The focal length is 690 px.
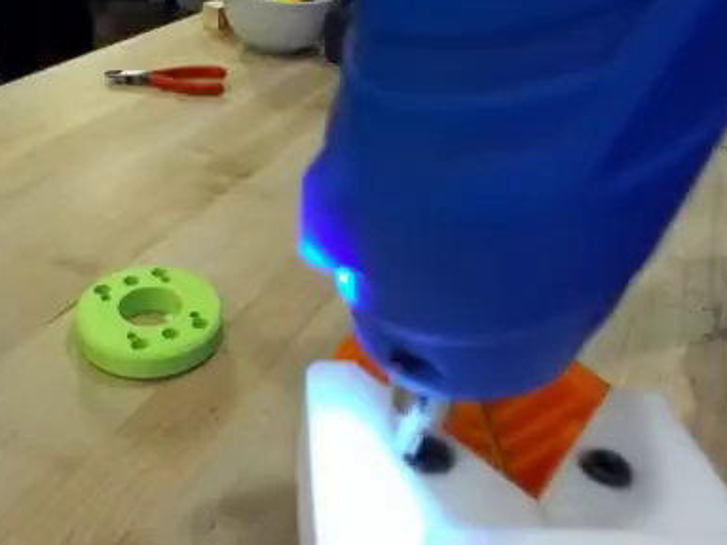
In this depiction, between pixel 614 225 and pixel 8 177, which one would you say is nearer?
pixel 614 225

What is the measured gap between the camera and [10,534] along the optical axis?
0.293m

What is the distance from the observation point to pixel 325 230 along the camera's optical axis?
0.289ft

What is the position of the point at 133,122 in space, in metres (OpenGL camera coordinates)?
(-0.227, 0.148, -0.662)

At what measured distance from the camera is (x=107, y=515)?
1.018 ft

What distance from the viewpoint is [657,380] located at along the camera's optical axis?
1.490ft

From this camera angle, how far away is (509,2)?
0.267 ft

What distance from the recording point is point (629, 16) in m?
0.080

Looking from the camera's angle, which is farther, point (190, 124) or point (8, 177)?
point (190, 124)

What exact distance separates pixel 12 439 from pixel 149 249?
0.614 feet

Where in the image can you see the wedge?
[555, 418]

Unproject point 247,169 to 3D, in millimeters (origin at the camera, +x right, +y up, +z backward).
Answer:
(-104, 91, -610)

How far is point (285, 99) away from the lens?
755 mm

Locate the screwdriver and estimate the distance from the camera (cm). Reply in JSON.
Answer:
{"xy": [528, 143], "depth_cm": 8.9}

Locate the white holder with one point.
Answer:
(507,525)

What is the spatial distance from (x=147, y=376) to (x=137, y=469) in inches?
2.43

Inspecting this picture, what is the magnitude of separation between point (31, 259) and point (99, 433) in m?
0.174

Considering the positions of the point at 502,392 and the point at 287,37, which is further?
the point at 287,37

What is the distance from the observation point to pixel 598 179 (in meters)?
0.091

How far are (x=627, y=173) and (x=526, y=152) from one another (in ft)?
0.043
